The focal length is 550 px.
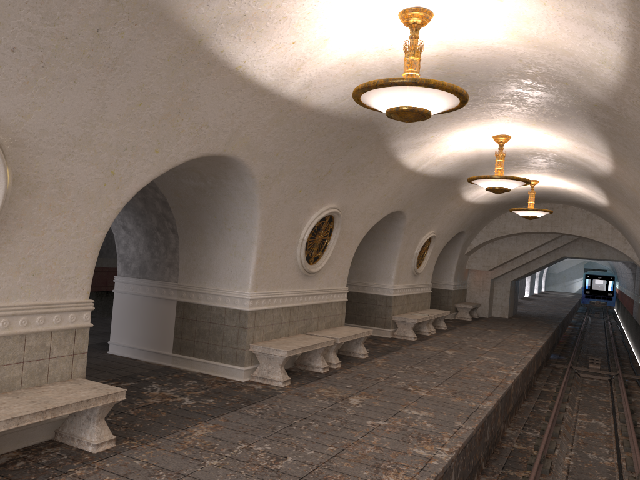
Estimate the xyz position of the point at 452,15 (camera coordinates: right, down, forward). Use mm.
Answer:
(1151, -1956, 4825)

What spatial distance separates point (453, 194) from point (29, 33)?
1055 cm

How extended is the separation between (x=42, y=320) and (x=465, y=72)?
16.5 ft

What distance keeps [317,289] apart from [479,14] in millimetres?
5674

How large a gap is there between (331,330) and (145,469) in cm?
550

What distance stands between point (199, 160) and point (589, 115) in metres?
4.62

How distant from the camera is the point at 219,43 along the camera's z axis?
4.75 m

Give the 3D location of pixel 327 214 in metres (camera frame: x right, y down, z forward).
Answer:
(0.11, -0.40, 8.85)

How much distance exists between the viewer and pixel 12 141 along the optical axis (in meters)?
4.16

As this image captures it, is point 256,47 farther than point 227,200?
No

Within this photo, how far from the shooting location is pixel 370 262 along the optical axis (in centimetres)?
1329

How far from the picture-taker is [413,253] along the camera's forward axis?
13.8m

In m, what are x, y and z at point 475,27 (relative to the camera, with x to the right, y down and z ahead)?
(1.40, -1.92, 5.01)

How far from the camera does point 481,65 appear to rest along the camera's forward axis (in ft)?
19.6

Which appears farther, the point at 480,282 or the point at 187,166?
the point at 480,282

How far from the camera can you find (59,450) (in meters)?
4.72

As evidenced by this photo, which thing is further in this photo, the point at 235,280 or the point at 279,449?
the point at 235,280

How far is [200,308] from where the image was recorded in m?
8.05

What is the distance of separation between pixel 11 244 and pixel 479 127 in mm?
6757

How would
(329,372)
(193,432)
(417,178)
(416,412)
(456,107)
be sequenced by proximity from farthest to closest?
(417,178), (329,372), (416,412), (193,432), (456,107)

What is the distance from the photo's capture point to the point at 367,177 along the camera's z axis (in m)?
9.15

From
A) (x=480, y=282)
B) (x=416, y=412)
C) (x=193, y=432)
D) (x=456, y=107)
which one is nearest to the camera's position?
(x=456, y=107)

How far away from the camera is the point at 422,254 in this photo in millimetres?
14475
